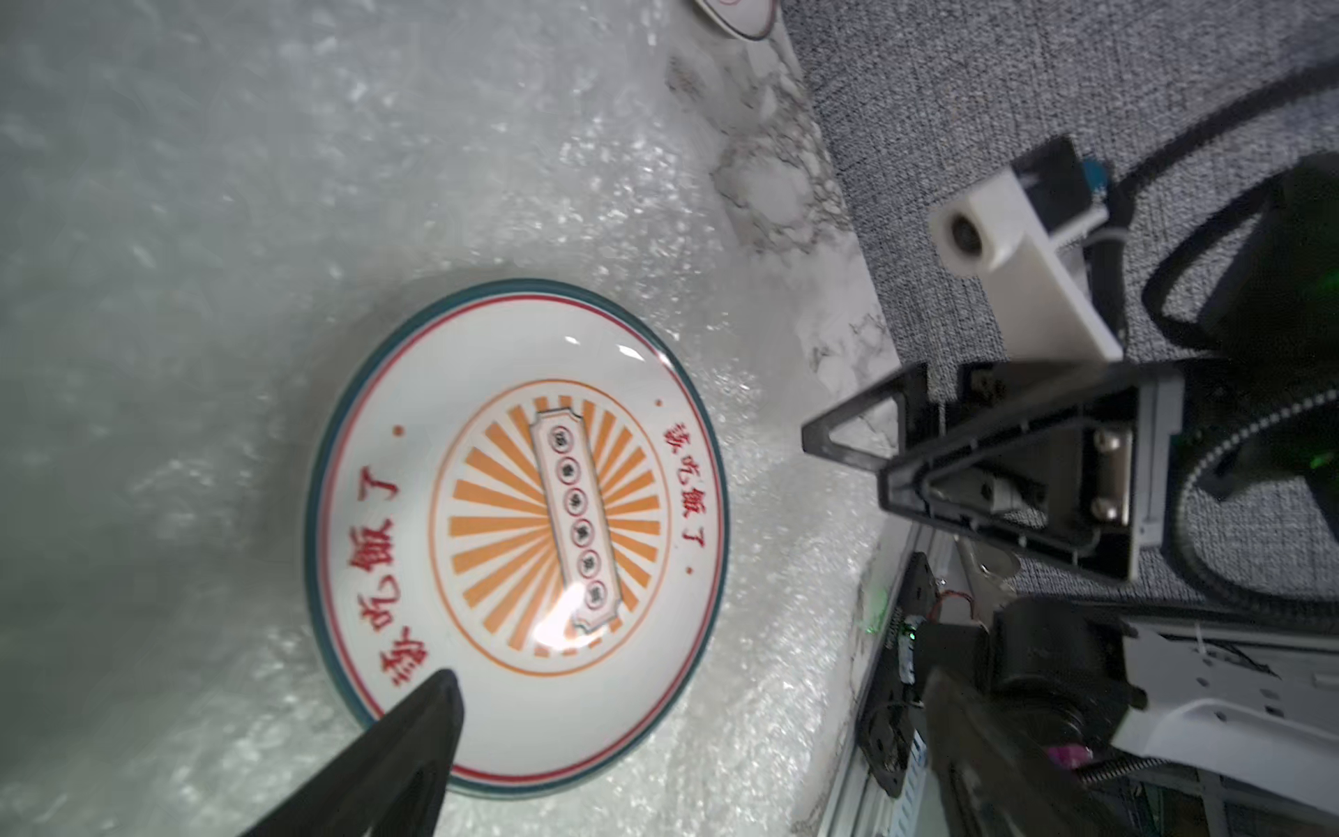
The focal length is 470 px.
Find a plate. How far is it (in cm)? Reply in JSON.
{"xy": [518, 515], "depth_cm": 18.4}
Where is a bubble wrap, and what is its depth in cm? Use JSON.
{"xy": [272, 169], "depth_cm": 14.3}
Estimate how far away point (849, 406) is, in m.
0.239
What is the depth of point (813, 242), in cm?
42.0
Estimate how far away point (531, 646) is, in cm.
18.0
